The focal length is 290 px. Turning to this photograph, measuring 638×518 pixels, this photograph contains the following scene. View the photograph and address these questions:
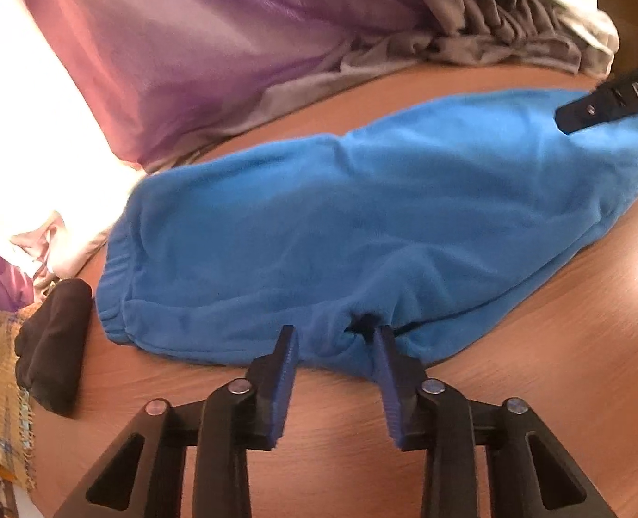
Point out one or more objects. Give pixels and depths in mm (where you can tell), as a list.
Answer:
- window (27,132)
- pants (361,225): 162 mm

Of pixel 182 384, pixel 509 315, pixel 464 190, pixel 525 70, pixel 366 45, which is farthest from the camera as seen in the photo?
pixel 366 45

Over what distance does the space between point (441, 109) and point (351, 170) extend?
91 millimetres

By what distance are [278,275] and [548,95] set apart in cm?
28.0

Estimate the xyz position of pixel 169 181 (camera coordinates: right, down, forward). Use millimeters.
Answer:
(-120, -61, 197)

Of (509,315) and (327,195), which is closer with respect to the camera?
(509,315)

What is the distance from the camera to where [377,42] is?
31.6 centimetres

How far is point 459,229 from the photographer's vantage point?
14.1 cm

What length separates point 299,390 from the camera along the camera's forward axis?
146mm

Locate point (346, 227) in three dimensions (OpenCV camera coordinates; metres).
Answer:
(0.016, -0.018, 0.163)

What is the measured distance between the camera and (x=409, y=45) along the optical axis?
298 millimetres

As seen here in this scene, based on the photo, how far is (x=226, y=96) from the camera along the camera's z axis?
34.2 cm

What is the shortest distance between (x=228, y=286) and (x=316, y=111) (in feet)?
0.880

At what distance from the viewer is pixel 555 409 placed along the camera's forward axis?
0.084 meters

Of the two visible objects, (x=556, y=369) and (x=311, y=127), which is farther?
(x=311, y=127)

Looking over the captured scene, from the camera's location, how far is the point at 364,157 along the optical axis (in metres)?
0.177

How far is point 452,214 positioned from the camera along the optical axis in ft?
0.478

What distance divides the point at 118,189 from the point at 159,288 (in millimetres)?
348
